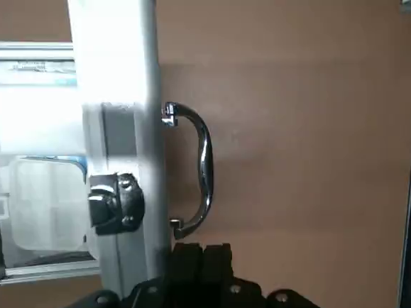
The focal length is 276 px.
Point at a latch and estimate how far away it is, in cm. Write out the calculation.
Location: (115, 203)
Edge pixels: (113, 174), (119, 233)
Apparent span = sqrt((119 - 113)**2 + (233 - 174)**2) = 59 px
True span ~ 3.2 cm
Depth = focal length * true span / apparent span = 276 * 3.2 / 59 = 15.0 cm
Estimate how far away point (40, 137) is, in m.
0.302
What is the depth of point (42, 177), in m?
0.314
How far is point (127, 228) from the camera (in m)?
0.148
